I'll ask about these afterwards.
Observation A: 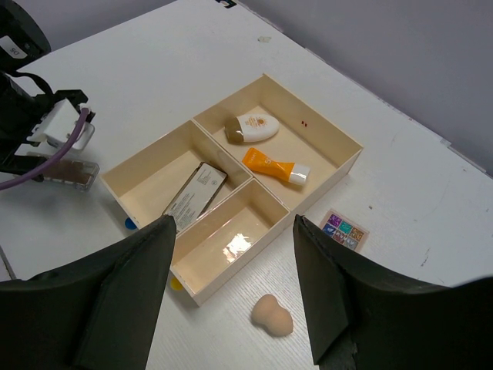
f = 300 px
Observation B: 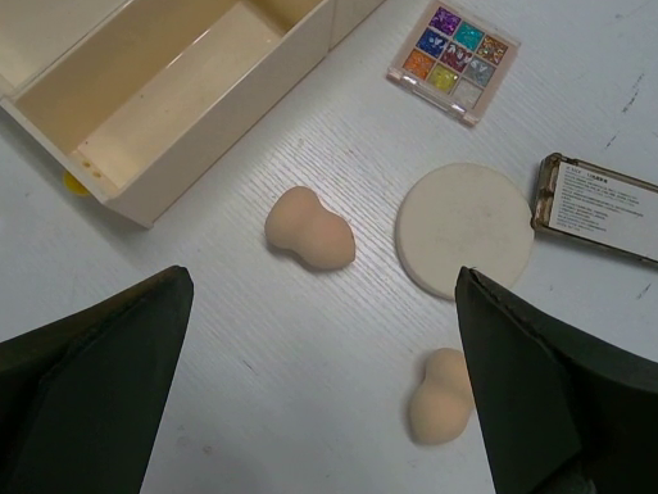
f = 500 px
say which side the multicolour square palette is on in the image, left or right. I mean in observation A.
Right.
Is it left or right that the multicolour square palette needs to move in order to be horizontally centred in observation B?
Left.
